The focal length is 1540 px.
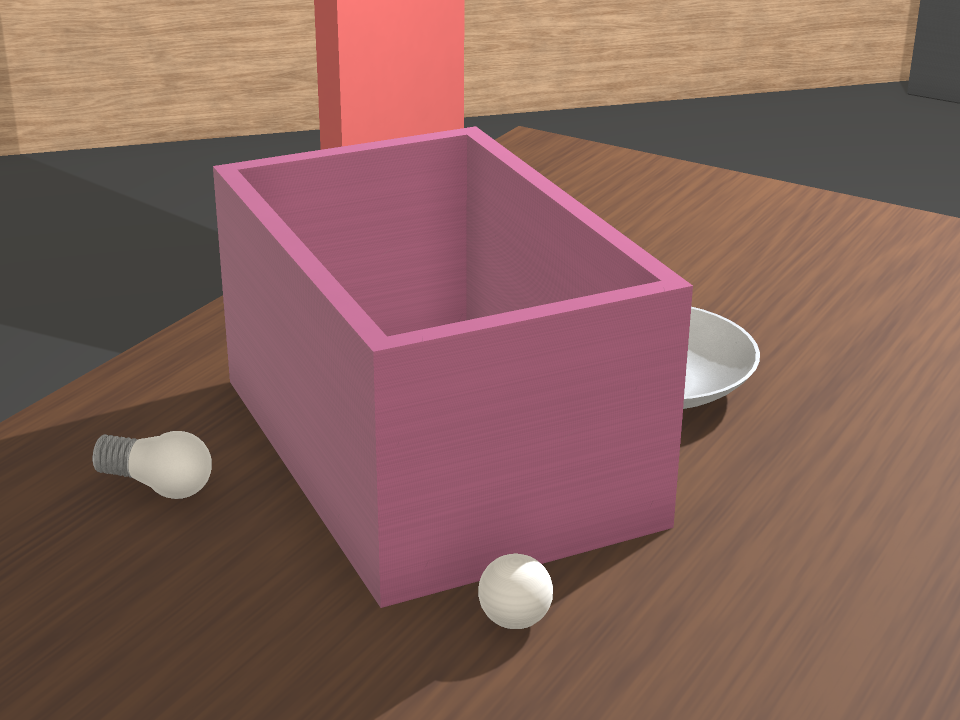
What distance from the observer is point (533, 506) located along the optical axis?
3.010 feet

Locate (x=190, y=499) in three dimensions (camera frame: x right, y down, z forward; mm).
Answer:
(-188, 91, 1001)

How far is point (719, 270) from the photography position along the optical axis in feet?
4.329

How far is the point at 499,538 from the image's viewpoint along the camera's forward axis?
917 millimetres

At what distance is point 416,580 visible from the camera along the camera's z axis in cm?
90.3

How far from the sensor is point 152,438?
994 mm

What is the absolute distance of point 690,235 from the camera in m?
1.385

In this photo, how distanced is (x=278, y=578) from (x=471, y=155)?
0.360m

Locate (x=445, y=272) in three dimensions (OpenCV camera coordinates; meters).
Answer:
(-0.026, -0.066, 1.163)

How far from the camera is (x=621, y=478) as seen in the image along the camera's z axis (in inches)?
36.94

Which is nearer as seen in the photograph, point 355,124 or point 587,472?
point 587,472

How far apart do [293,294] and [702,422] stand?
0.324 metres

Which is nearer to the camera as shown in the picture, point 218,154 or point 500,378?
point 500,378

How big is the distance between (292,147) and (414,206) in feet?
8.344

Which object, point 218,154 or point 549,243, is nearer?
point 549,243

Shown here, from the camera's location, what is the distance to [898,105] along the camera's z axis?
3910 mm

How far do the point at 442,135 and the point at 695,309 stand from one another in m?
0.240

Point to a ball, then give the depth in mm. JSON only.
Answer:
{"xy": [515, 591], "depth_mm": 860}
